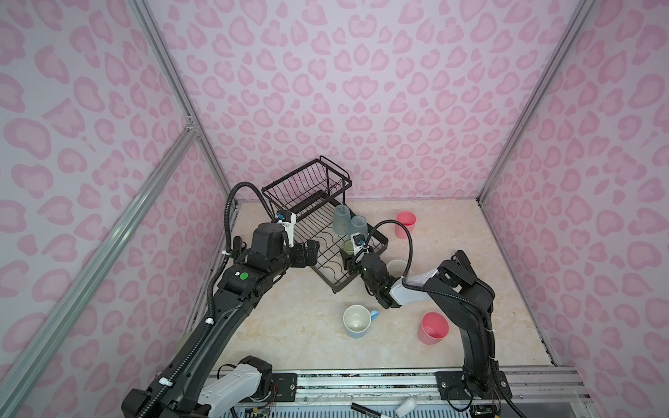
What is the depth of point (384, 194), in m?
1.249
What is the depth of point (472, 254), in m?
1.041
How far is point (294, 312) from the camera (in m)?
0.896
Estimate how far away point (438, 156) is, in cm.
108.8
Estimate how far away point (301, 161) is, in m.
1.091
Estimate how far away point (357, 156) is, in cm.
108.7
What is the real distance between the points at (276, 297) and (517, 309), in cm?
84.4
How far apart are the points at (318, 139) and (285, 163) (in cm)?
18.8
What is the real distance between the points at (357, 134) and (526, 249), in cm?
78.0
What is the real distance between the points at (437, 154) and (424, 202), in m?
0.238
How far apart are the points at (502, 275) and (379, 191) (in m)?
0.607
